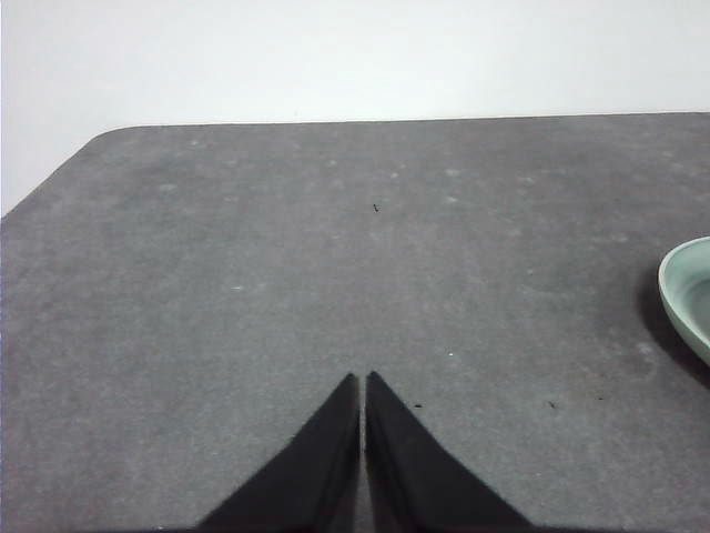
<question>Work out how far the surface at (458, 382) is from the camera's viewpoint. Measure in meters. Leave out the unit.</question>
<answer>0.289</answer>
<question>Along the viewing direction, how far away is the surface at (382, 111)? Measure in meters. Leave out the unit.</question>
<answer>0.699</answer>
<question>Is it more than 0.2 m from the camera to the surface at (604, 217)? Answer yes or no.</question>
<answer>yes</answer>
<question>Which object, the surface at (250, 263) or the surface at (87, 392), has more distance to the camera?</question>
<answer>surface at (250, 263)</answer>
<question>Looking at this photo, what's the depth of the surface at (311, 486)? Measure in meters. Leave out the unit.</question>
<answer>0.075</answer>
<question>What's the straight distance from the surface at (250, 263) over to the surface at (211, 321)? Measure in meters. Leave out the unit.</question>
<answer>0.072</answer>
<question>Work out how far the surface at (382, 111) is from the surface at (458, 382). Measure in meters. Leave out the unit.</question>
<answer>0.498</answer>
